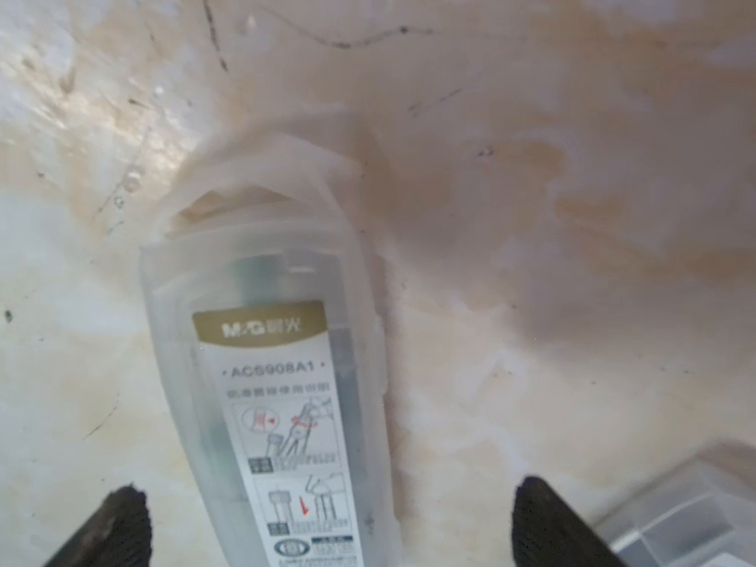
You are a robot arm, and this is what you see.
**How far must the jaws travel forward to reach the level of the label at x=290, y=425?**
About 0.013 metres

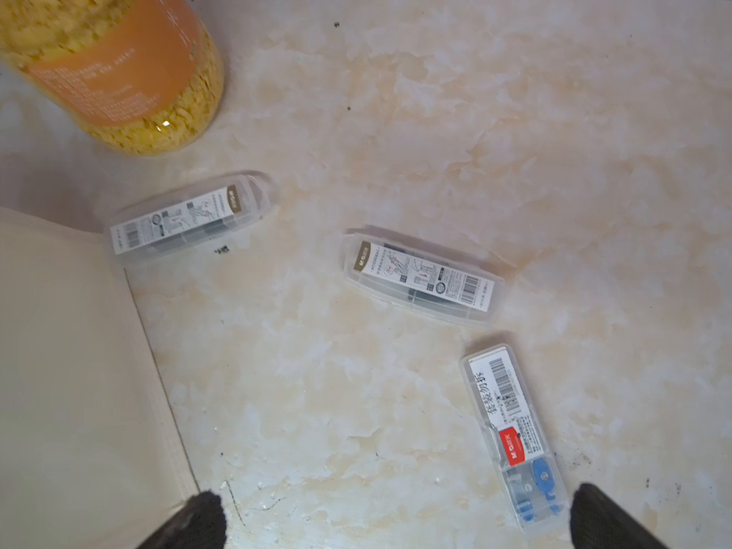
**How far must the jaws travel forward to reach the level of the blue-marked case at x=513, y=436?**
About 0.140 metres

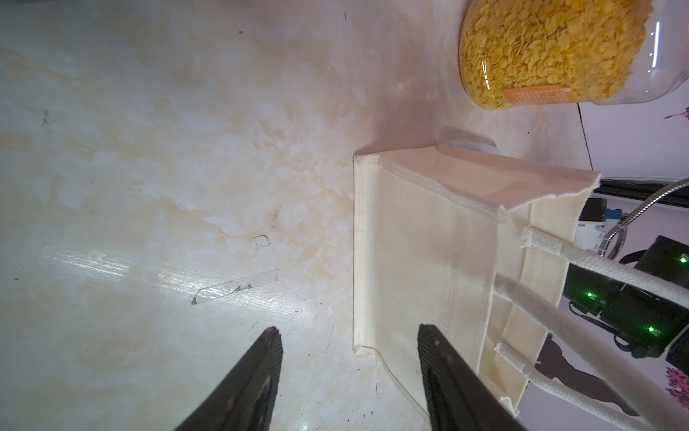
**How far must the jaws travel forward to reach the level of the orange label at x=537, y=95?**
About 0.213 metres

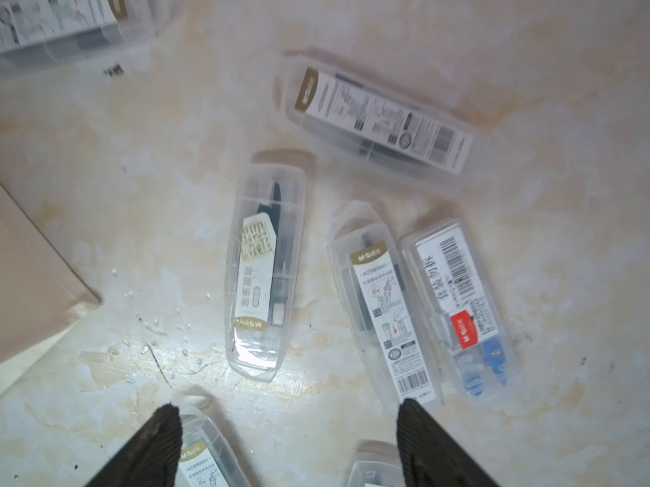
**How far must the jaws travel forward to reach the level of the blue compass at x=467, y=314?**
About 0.104 metres

